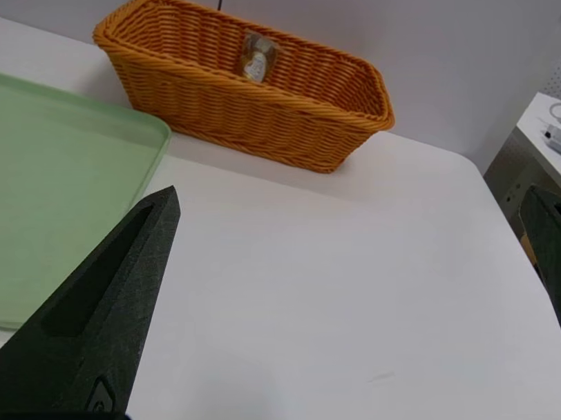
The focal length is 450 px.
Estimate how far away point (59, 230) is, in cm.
32.0
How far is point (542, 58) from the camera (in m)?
0.590
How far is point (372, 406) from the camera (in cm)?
29.0
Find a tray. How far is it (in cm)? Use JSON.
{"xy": [10, 164], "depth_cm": 35.4}
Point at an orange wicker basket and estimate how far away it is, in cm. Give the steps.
Location: (298, 118)
Edge pixels: (93, 37), (378, 130)
Span in the image = sqrt((378 - 93)**2 + (130 - 37)**2) = 300 px
Physical span ~ 26.7 cm
Distance from the camera = focal length * physical span / span in the image = 450 * 26.7 / 300 = 40.0 cm
